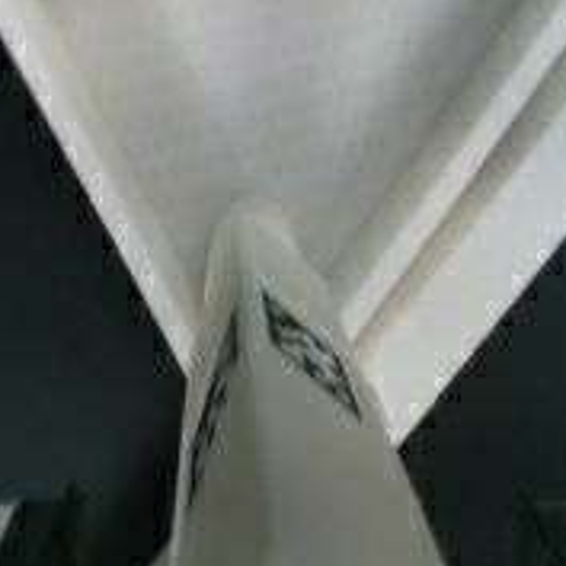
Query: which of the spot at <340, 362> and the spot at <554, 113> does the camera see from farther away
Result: The spot at <554, 113>.
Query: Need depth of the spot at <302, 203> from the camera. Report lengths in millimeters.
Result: Around 180 mm.
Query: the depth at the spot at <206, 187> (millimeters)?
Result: Around 176 mm.
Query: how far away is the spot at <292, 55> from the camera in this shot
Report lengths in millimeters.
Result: Around 172 mm.
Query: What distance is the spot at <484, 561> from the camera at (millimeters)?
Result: Around 212 mm.
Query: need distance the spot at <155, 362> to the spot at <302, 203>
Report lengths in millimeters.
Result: Around 64 mm.
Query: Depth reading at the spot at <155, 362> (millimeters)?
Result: Around 185 mm.
